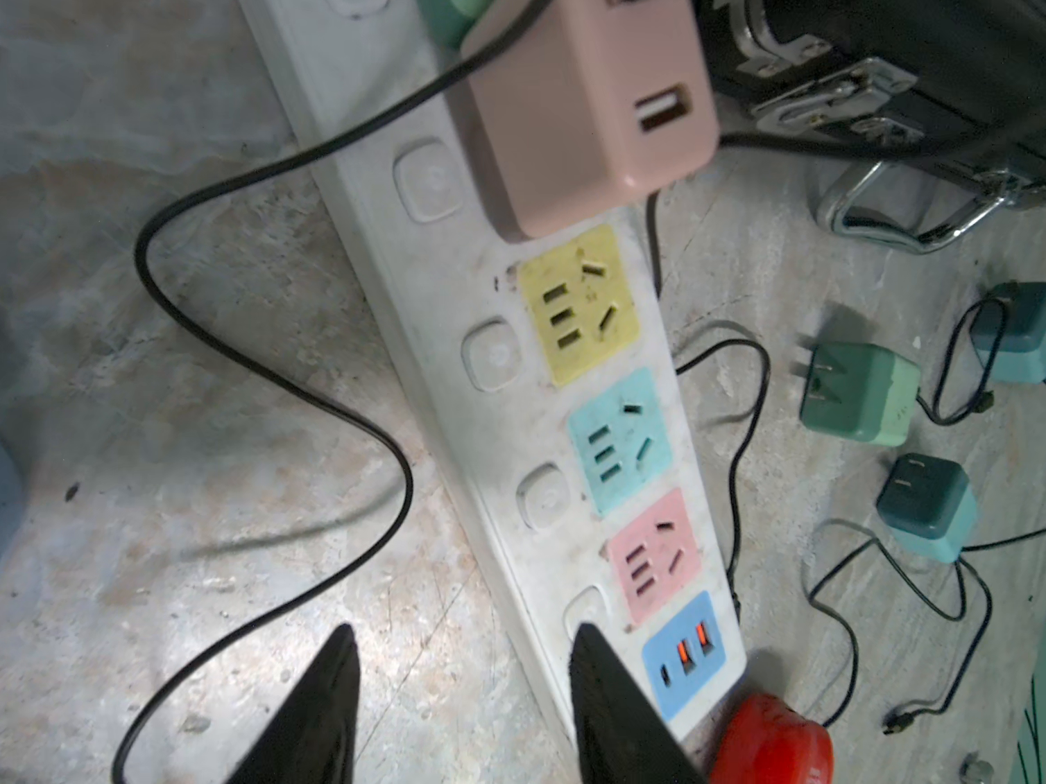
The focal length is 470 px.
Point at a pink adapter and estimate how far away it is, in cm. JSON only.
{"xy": [595, 100], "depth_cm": 7.6}
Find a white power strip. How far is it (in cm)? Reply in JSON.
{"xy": [567, 464], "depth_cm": 13.6}
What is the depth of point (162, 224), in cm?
11.4
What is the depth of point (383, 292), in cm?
11.3
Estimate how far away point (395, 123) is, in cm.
10.5
